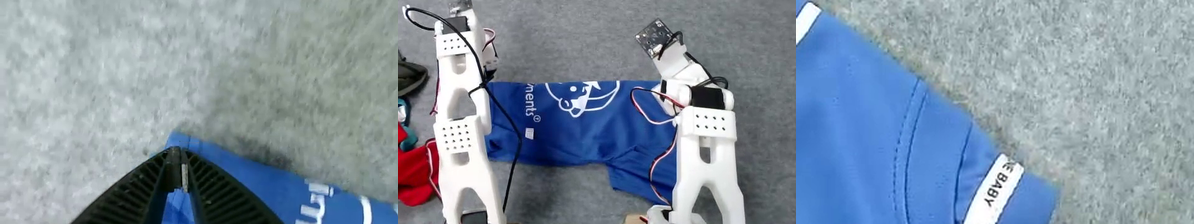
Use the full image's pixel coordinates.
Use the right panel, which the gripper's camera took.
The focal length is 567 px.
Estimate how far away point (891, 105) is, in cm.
20.1
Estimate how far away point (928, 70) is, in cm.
22.8
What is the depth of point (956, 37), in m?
0.233
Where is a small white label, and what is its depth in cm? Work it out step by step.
Location: (990, 203)
Endpoints: (974, 198), (1002, 212)
Size in pixels = √((1002 - 974)² + (212 - 198)²) = 31 px
Actual size ≈ 1.1 cm
Depth = focal length × actual size / size in pixels = 567 × 1.1 / 31 = 20.1 cm
